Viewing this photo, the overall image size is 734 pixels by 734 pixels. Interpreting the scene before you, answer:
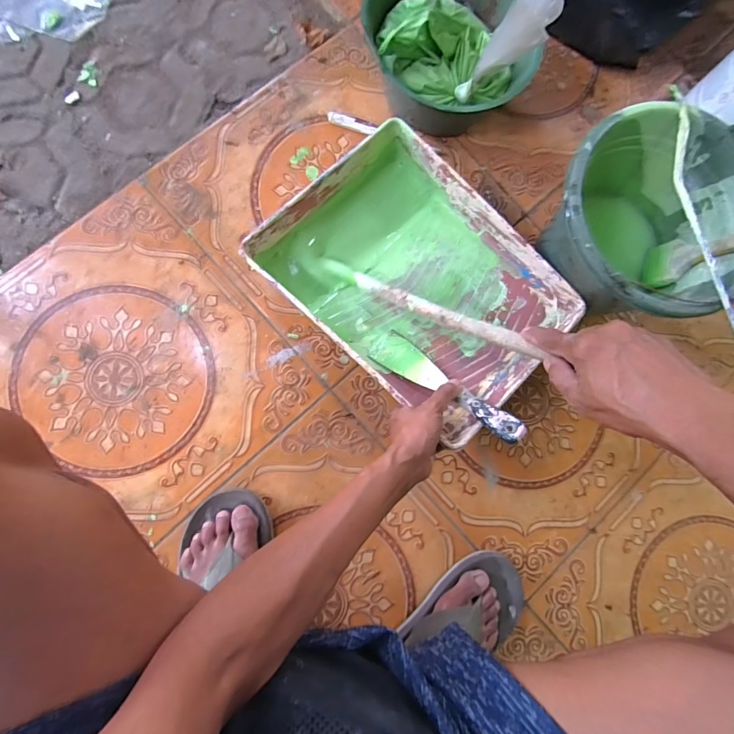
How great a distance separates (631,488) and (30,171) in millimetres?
992

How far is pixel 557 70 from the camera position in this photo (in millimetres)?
652

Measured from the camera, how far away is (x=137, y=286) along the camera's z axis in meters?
0.542

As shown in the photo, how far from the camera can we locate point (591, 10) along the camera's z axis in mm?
601

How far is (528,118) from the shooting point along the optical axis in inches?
24.99

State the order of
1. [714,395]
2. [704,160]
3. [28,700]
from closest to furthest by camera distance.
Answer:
[28,700] < [714,395] < [704,160]

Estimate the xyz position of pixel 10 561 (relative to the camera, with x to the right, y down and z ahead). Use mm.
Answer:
(-169, 93, 182)

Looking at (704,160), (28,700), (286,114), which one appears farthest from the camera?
(286,114)

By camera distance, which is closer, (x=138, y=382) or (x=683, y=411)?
(x=683, y=411)

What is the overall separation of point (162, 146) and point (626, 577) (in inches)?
36.91

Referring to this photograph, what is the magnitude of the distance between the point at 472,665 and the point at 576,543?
0.999ft

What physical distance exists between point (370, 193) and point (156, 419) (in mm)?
434

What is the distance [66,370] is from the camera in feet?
1.700

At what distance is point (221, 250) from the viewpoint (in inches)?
22.07

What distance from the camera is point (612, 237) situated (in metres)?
0.591

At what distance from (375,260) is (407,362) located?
0.529ft

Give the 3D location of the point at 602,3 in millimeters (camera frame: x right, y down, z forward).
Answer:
(346, -530, 586)

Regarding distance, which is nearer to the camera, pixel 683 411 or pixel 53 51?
pixel 683 411

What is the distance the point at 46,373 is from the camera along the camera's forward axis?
0.514 metres

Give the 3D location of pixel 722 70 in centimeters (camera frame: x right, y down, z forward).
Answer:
(50.1, -41.4, 55.4)

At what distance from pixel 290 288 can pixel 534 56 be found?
443mm

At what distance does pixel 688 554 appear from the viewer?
21.58 inches

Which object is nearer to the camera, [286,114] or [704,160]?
[704,160]
